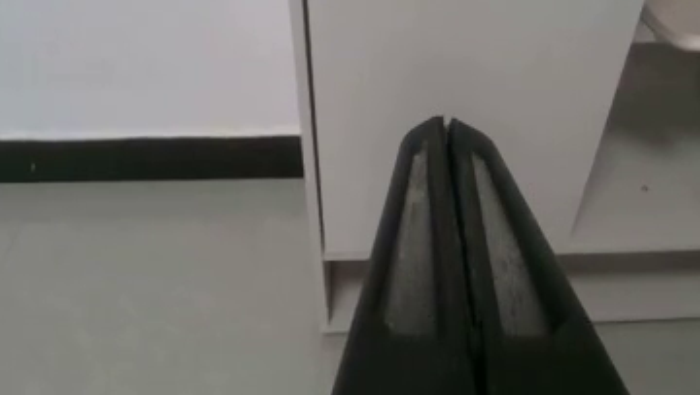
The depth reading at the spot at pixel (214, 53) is 57 cm.
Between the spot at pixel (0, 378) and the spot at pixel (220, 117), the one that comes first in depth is the spot at pixel (0, 378).
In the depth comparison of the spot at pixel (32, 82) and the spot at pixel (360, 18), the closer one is the spot at pixel (360, 18).
